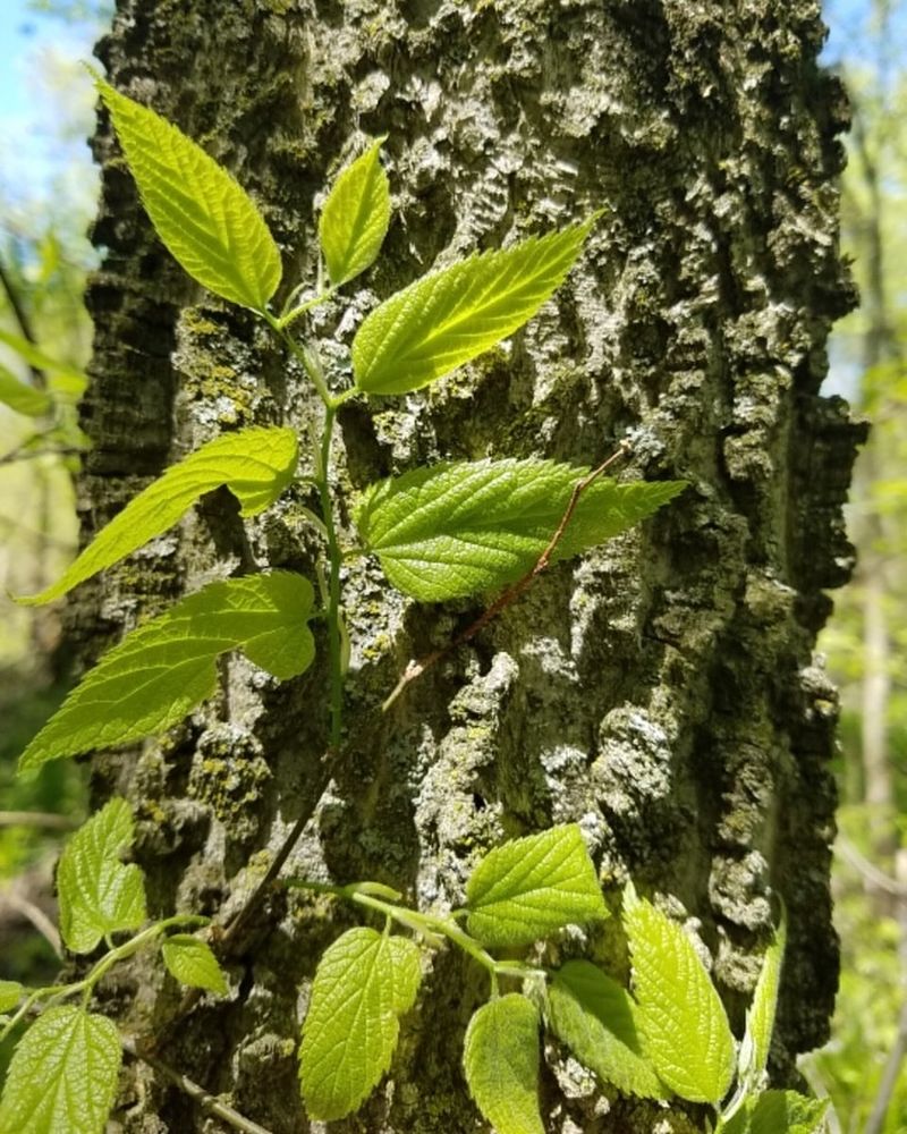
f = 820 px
Query: Checking: how far is the thin twig at (x=513, y=590) from my camera right now? Round it. Say it as you would aloud.
Result: Seventeen centimetres
Query: Which is closest to the camera between point (x=649, y=449) and the dry brown stick at (x=244, y=913)?
Result: The dry brown stick at (x=244, y=913)
Query: quick check: point (x=435, y=717) or the green stem at (x=325, y=510) closer to cam?
Result: The green stem at (x=325, y=510)
Query: The dry brown stick at (x=244, y=913) from the green stem at (x=325, y=510), distance? Round it. Say it as you would aloud.
Result: Nine centimetres
